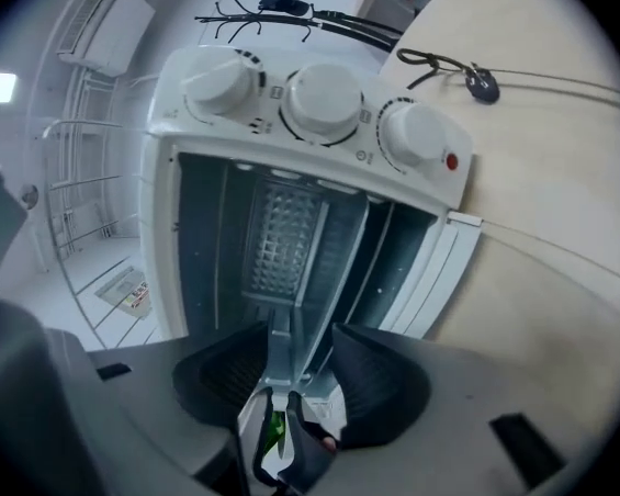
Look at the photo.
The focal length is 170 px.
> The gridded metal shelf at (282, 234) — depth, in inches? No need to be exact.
around 14 in
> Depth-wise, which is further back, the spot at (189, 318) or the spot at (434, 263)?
the spot at (189, 318)
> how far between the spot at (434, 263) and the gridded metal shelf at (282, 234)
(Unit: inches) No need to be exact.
around 12 in
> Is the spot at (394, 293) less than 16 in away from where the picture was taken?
yes
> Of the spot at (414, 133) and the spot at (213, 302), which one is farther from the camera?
the spot at (213, 302)
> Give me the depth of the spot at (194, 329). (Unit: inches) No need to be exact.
around 7 in
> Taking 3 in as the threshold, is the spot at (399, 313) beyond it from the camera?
yes
